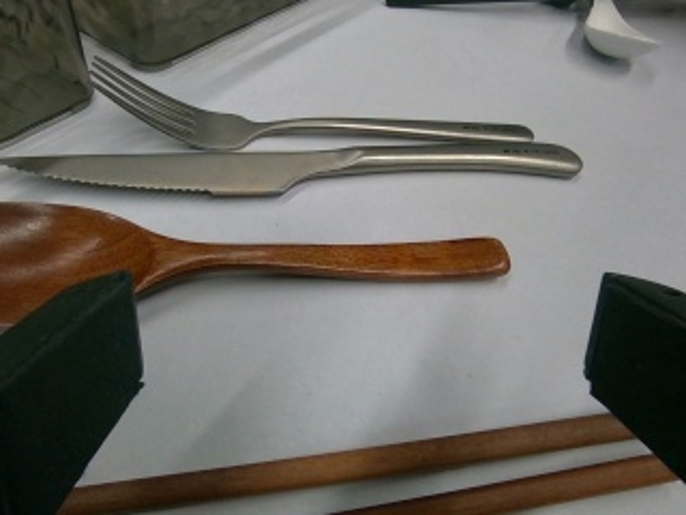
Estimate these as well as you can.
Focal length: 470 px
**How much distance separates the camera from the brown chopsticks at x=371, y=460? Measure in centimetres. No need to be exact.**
That's 12 centimetres.

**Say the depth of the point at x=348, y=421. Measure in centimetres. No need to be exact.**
Somewhere near 13 centimetres.

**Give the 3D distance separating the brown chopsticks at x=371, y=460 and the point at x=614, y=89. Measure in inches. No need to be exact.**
Somewhere around 10 inches.

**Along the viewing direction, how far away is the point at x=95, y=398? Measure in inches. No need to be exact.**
Around 3 inches.

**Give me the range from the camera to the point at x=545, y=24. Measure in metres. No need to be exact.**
Roughly 0.31 metres.

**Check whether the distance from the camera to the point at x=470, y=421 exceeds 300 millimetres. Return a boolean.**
false

